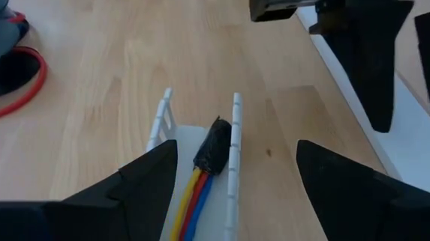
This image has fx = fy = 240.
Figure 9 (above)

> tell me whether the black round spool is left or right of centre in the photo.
Left
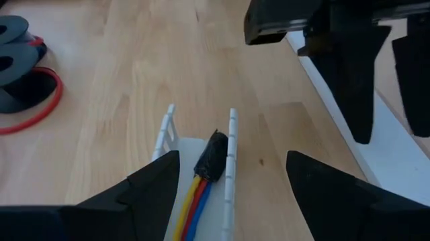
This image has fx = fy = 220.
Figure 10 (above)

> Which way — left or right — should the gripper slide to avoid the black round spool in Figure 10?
Right
